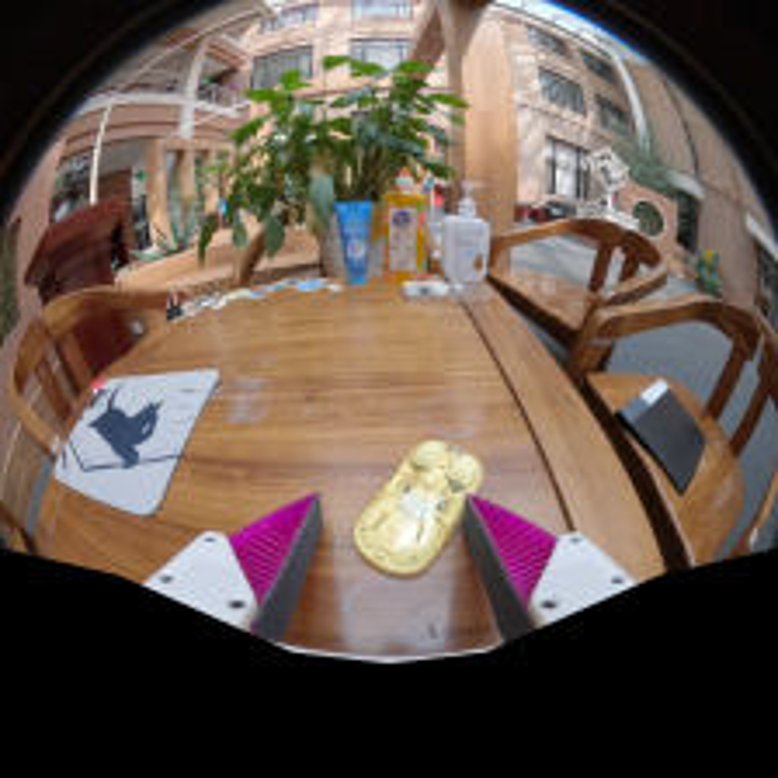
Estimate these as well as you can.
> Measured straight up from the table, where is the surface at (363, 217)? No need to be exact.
Approximately 13 centimetres.
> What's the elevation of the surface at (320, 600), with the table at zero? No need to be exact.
Approximately 0 centimetres.
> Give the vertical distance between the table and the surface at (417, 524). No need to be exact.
Approximately 2 centimetres.
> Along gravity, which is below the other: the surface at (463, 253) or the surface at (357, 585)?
The surface at (357, 585).
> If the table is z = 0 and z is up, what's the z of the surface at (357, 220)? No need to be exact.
Approximately 12 centimetres.
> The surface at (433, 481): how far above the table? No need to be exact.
Approximately 2 centimetres.
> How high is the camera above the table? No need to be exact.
Approximately 19 centimetres.
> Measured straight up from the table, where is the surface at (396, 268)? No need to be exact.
Approximately 3 centimetres.
